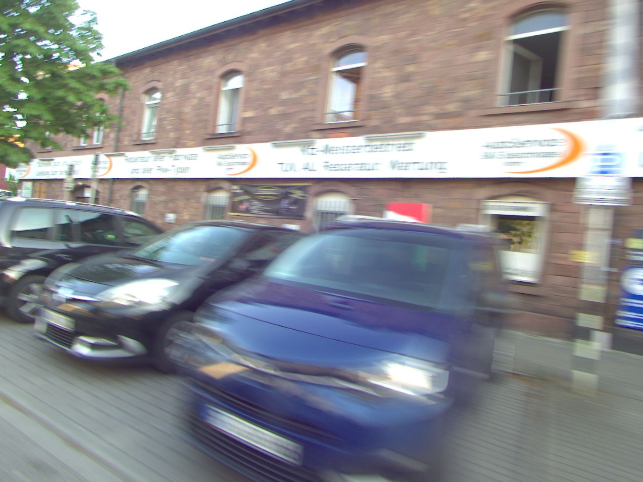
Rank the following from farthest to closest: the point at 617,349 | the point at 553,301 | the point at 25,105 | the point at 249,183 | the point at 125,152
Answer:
the point at 125,152 > the point at 249,183 > the point at 25,105 > the point at 553,301 > the point at 617,349

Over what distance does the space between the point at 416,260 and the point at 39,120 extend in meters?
9.20

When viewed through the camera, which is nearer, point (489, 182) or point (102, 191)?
point (489, 182)

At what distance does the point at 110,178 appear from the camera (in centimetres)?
1624

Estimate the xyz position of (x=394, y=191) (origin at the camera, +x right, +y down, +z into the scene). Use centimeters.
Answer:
(174, -114, 963)

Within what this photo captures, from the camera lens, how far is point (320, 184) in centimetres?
1077

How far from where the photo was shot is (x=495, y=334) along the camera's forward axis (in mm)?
3572

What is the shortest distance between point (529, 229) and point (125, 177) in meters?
19.9

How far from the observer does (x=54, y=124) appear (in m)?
9.40

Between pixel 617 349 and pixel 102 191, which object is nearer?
pixel 617 349

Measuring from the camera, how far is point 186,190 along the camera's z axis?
13836 millimetres

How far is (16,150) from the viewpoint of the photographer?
344 inches

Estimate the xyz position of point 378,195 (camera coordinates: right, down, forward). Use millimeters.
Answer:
(1395, -1078, 9842)

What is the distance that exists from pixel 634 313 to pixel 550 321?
1.28 metres

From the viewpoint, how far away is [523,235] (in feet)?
76.5

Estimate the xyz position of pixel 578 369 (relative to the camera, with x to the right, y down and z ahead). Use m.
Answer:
(3.65, 1.76, 5.70)

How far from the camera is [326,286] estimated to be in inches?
114

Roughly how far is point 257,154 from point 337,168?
9.35 ft

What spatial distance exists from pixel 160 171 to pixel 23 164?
199 inches

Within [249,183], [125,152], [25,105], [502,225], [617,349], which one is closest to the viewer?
[617,349]

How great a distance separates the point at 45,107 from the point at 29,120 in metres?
0.68

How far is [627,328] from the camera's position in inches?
278

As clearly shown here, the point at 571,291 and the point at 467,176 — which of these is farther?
the point at 467,176
